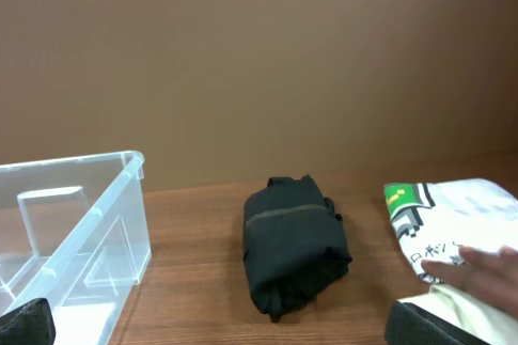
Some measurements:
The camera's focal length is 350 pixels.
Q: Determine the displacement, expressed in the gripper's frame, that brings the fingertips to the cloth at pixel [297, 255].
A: Right: 6.2 centimetres, then down: 11.5 centimetres, then forward: 19.2 centimetres
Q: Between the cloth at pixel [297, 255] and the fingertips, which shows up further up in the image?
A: The cloth at pixel [297, 255]
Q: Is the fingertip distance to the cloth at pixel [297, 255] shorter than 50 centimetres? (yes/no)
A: Yes
